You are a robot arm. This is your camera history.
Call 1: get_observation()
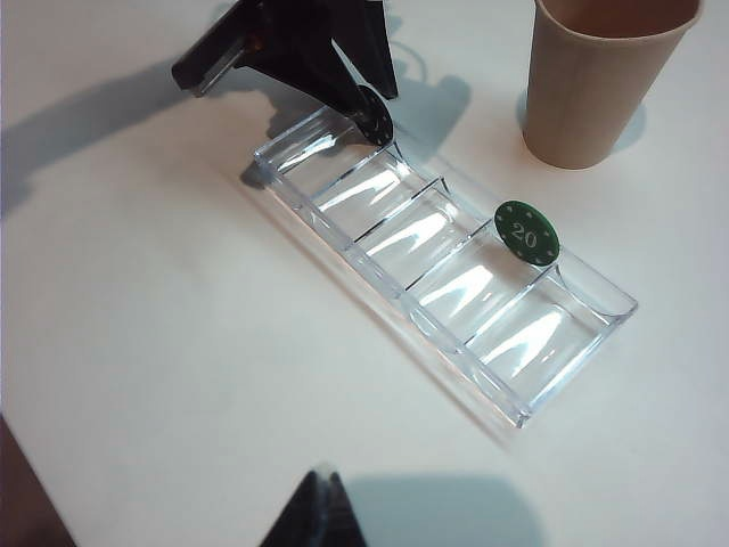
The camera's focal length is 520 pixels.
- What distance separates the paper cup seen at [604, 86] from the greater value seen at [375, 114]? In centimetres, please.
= 12.2
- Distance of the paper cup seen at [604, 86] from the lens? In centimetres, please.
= 25.2
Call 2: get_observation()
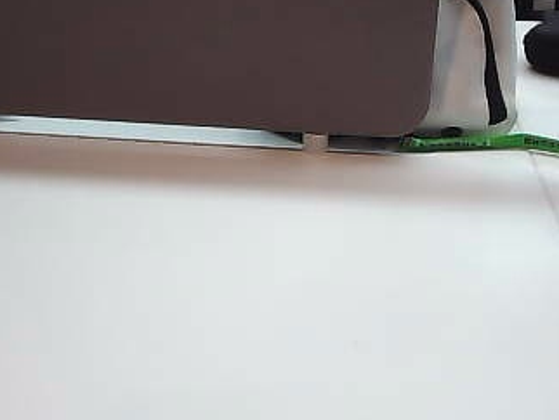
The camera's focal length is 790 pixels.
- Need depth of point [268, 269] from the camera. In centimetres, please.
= 52.2
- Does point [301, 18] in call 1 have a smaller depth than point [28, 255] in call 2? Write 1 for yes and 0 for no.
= 1
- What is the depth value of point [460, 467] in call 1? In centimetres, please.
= 23.0
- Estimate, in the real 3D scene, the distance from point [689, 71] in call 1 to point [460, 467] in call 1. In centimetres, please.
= 30.2
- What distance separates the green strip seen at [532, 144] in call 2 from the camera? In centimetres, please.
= 74.8
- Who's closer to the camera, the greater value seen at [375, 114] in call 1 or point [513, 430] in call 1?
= point [513, 430] in call 1
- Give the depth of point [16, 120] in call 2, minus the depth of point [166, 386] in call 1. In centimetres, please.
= 54.5
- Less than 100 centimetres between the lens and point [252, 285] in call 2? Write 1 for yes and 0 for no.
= 1
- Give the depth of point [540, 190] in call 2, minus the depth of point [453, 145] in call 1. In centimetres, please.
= 32.8
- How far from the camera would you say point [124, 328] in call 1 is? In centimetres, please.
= 27.7
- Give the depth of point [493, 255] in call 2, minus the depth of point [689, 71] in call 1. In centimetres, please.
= 19.8
